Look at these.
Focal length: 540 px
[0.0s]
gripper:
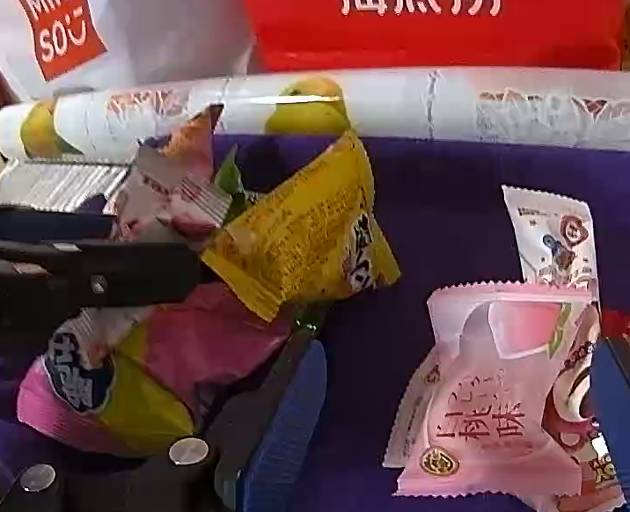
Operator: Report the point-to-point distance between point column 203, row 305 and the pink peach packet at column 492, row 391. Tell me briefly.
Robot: About 10.9 cm, straight-line.
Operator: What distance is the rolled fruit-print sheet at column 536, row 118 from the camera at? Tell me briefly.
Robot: Roughly 22.6 cm.
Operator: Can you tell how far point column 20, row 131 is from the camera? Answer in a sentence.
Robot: The depth is 39.7 cm.
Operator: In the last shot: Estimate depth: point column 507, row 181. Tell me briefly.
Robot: About 24.0 cm.
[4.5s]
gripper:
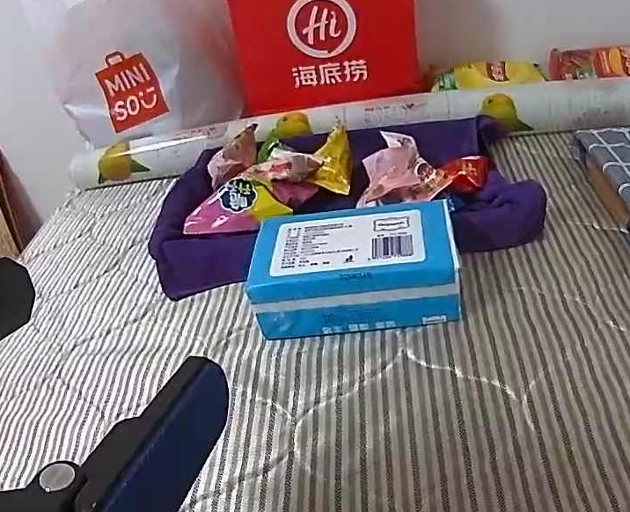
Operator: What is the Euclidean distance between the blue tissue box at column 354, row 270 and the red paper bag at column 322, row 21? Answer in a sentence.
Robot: I'd say 36.5 cm.
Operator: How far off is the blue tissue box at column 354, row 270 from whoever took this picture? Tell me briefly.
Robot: Close to 38.4 cm.
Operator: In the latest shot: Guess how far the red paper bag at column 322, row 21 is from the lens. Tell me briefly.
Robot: Maybe 60.8 cm.
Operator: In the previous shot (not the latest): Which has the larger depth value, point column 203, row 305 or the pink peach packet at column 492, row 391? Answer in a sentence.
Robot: Point column 203, row 305 is further.
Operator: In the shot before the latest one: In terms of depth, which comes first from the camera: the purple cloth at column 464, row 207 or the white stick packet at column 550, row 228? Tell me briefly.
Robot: Going with the white stick packet.
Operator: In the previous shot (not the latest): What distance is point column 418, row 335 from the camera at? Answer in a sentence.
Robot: The depth is 22.2 cm.
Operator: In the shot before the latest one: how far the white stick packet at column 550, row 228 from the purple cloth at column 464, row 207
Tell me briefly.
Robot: 7.2 cm or so.
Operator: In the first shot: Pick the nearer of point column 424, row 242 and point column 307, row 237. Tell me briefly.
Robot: Should be point column 307, row 237.
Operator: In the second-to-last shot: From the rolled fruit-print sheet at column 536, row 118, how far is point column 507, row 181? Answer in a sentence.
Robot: I get 3.3 cm.
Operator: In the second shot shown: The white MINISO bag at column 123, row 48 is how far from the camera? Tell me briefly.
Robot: 62.3 cm from the camera.
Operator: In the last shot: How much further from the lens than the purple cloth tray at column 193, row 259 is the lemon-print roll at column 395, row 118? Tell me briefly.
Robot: by 12.7 cm
